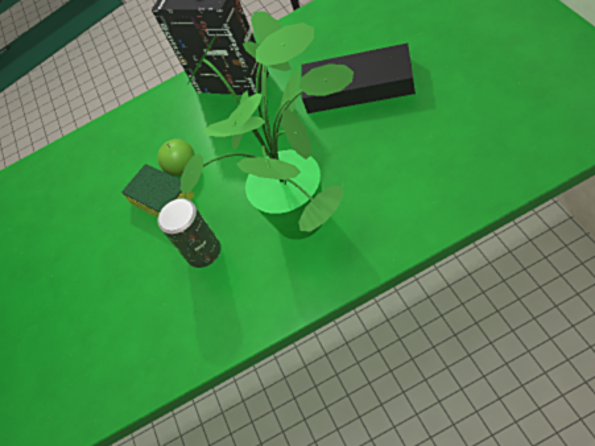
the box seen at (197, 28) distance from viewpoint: 46.5 inches
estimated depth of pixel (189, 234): 40.4 inches
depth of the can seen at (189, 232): 40.4 inches
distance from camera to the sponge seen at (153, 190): 46.6 inches
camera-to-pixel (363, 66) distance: 47.5 inches
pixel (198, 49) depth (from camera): 48.5 inches
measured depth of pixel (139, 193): 46.8 inches
